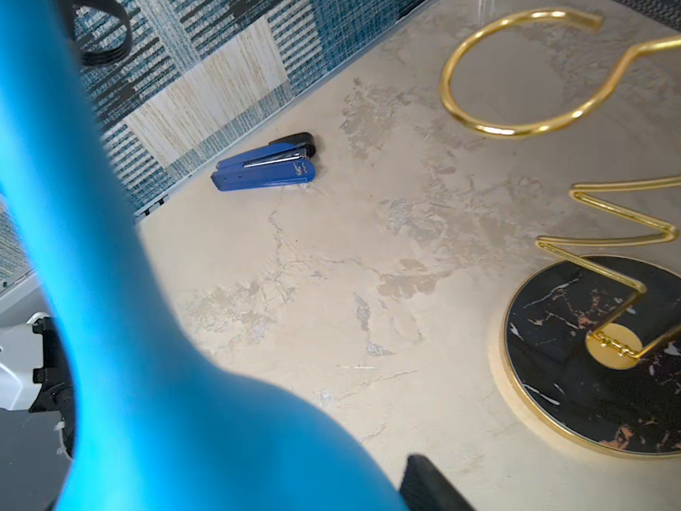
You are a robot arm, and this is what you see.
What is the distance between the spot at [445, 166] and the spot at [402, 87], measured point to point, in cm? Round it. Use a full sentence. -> Between the spot at [445, 166] and the spot at [402, 87], the distance is 14 cm.
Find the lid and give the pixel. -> No lid in view, so I can't say.
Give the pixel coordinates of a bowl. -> There isn't a bowl in this view.
